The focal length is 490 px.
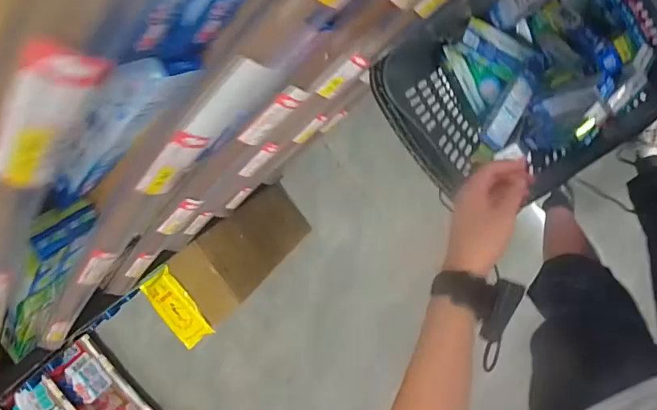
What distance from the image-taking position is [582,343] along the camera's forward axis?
564mm

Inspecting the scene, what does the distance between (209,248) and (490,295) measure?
823 mm

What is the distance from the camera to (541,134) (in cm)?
91.8

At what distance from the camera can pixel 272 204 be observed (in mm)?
1356

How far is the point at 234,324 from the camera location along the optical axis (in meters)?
1.899

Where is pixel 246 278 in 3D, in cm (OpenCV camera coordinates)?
(-21.6, 18.6, 123.7)

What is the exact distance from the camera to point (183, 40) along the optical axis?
312mm

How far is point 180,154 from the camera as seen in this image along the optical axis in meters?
0.426

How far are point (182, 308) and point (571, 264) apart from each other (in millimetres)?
967

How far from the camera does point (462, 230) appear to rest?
1.605ft

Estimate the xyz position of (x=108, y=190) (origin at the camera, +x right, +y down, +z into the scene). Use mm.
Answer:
(-221, -4, 452)

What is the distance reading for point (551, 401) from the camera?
54.0 centimetres

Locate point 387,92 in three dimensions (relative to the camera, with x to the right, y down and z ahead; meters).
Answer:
(0.099, -0.192, 0.830)

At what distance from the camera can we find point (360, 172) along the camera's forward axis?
4.707 ft
